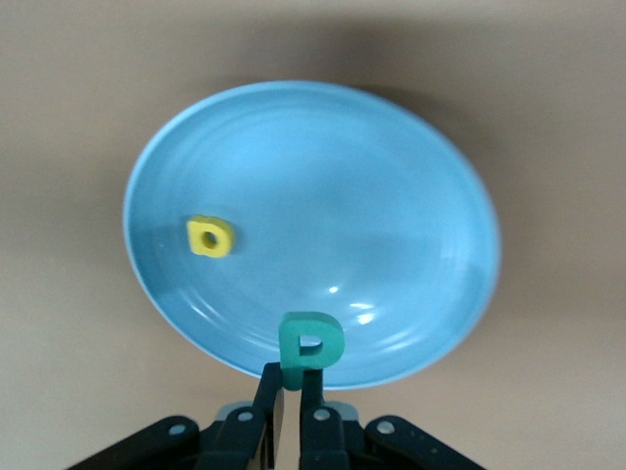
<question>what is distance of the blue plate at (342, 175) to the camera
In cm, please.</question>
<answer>about 19.4 centimetres</answer>
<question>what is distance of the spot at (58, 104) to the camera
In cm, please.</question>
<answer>about 19.6 centimetres</answer>
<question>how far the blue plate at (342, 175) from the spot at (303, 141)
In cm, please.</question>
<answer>about 2.6 centimetres</answer>
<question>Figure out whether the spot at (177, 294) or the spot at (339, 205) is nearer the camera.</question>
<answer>the spot at (339, 205)</answer>
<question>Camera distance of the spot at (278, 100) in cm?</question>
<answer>about 17.2 centimetres</answer>
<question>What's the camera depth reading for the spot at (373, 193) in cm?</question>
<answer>about 19.7 centimetres</answer>
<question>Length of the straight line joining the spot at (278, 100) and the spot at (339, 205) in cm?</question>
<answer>about 6.2 centimetres</answer>
